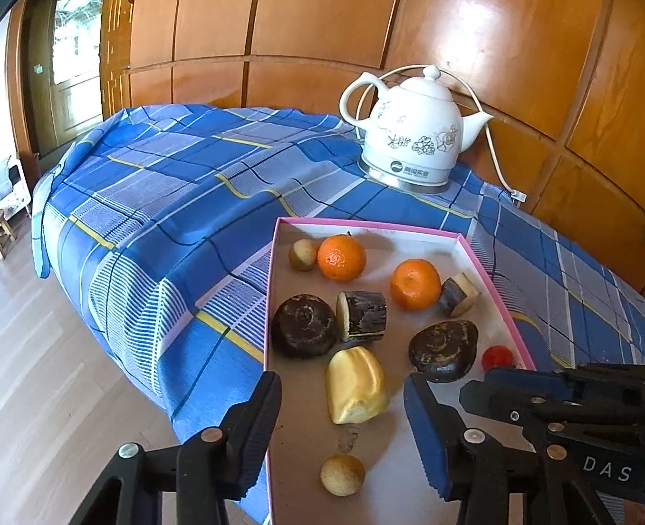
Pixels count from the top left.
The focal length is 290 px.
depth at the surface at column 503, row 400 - 11 cm
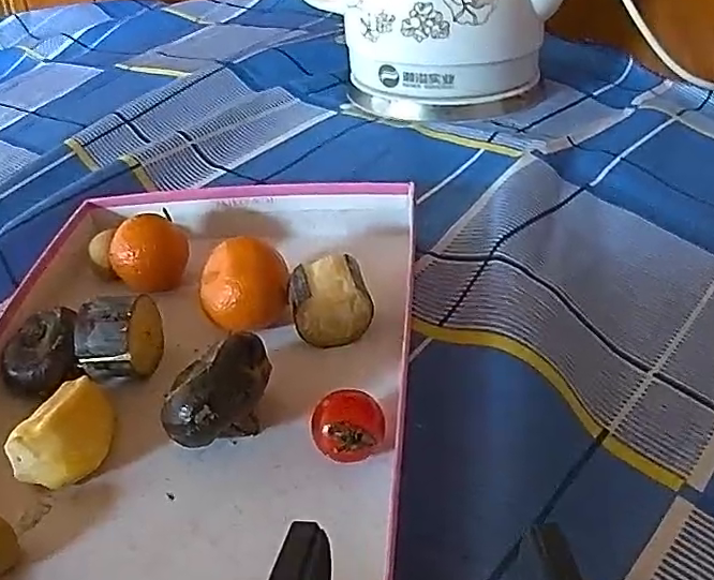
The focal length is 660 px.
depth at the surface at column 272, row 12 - 75 cm
